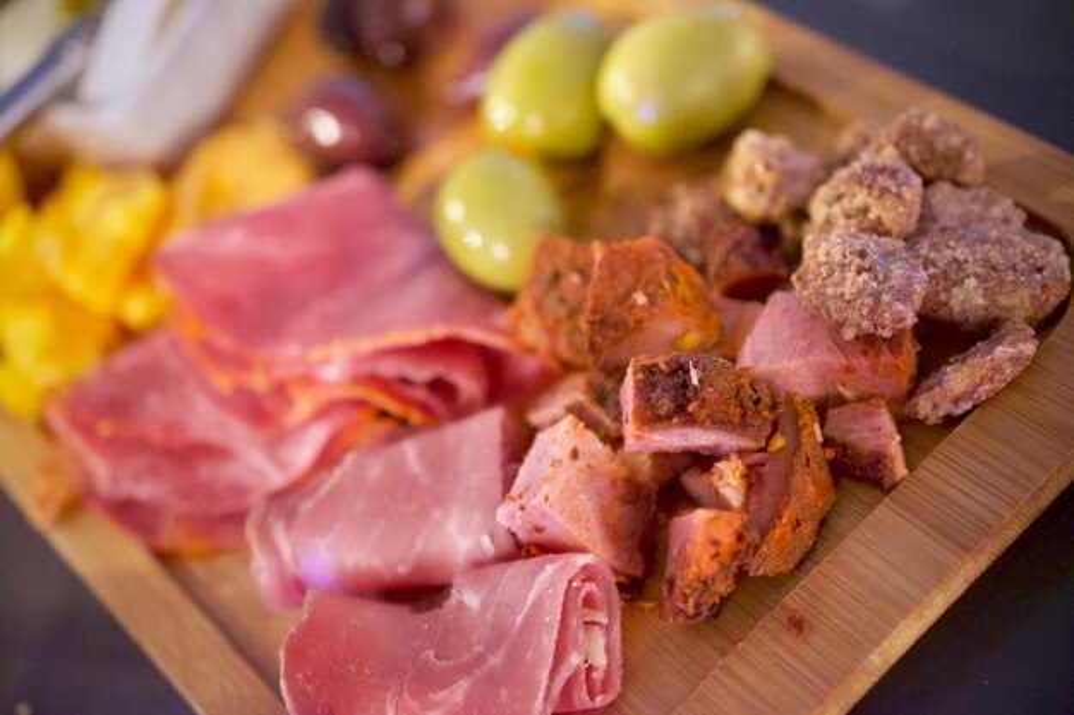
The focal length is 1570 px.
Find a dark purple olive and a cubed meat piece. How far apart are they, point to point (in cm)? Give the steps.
Dark purple olive: pixel (349, 124), depth ≈ 33.4 cm
Cubed meat piece: pixel (826, 357), depth ≈ 24.4 cm
Gap across the image ≈ 9.9 cm
Depth gap = 33.4 - 24.4 = 9.0 cm
Distance = √(gap across the image² + depth gap²) = √(9.9² + 9.0²) = 13.4 cm
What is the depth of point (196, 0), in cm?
35.2
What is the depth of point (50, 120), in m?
0.36
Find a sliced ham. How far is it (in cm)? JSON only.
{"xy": [343, 306], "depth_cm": 30.5}
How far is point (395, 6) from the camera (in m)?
0.34
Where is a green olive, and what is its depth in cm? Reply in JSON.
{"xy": [548, 88], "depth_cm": 30.6}
